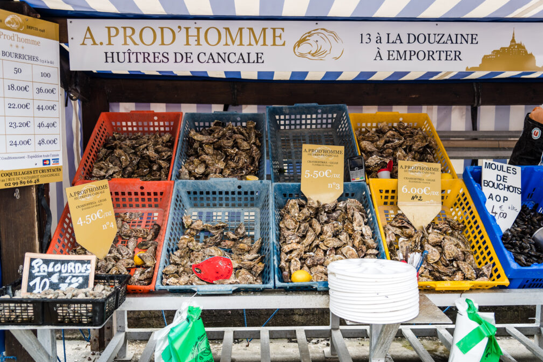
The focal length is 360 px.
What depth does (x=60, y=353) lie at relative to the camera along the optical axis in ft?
10.2

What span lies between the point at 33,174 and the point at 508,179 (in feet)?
10.2

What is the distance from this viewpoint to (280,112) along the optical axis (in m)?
3.30

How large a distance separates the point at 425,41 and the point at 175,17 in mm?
1607

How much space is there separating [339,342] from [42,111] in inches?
100

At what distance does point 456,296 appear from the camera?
1.98m

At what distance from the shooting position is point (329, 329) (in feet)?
9.93

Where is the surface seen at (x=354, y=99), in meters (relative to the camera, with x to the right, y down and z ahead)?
(0.80, -0.78, 3.47)

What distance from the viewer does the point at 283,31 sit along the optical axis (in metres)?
2.28

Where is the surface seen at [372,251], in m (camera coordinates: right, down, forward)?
(0.62, 0.44, 2.21)

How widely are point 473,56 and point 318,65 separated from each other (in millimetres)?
998

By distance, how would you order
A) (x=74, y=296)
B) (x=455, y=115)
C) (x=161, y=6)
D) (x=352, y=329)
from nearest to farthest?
(x=74, y=296)
(x=161, y=6)
(x=352, y=329)
(x=455, y=115)

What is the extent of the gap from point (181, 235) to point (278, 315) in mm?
1811

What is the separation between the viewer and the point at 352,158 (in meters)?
2.70

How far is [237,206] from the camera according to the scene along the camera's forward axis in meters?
2.74

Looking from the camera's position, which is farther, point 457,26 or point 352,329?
point 352,329

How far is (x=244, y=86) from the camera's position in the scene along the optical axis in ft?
11.2

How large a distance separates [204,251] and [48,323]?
892 mm

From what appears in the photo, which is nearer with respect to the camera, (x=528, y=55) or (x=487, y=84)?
(x=528, y=55)

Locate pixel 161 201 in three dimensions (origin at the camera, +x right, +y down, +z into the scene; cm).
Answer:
(-82, 15, 269)

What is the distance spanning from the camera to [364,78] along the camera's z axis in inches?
129

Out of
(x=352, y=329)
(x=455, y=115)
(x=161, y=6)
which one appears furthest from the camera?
(x=455, y=115)

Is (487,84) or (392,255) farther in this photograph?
(487,84)
